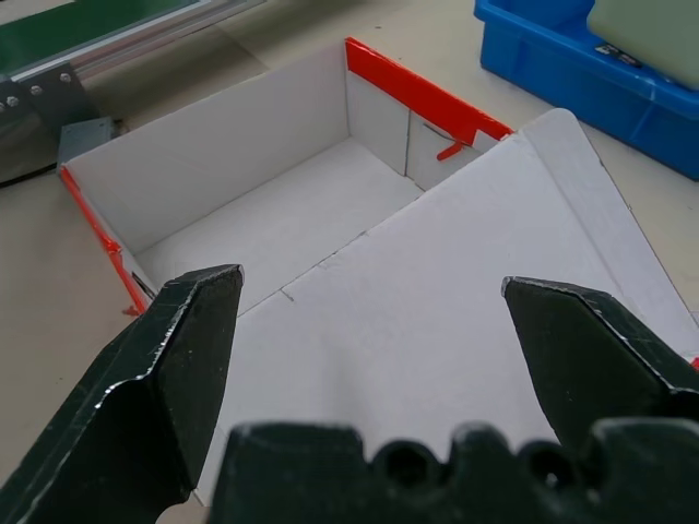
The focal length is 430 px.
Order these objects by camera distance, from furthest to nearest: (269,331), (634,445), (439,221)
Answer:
(439,221)
(269,331)
(634,445)

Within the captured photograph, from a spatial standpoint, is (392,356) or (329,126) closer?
(392,356)

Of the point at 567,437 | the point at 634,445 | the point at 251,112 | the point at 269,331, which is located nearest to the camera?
the point at 634,445

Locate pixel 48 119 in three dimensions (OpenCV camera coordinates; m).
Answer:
(-0.236, -0.115, 0.340)

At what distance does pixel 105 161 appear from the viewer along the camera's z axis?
24.2cm

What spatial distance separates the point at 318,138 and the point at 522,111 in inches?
7.22

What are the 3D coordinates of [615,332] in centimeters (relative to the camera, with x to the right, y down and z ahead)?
(4.2, 1.1, 6.7)

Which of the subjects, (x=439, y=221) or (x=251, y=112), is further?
(x=251, y=112)

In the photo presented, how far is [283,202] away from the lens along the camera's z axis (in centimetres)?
31.9

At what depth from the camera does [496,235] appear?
0.199 metres

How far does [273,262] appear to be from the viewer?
28.7 centimetres

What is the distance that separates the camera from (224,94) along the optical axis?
0.268m

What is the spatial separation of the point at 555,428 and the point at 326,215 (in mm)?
242

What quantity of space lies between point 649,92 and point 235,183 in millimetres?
299

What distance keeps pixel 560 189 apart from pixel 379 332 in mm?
119

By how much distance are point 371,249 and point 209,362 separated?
110mm

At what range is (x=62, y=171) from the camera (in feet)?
0.744

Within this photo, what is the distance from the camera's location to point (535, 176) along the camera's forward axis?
212mm

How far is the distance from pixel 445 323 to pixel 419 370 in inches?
0.91

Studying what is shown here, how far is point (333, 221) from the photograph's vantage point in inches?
12.06

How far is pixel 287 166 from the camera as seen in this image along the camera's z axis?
0.335 meters

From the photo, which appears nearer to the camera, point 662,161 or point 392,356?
point 392,356

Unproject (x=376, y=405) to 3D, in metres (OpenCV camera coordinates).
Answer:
(0.012, 0.055, 0.166)
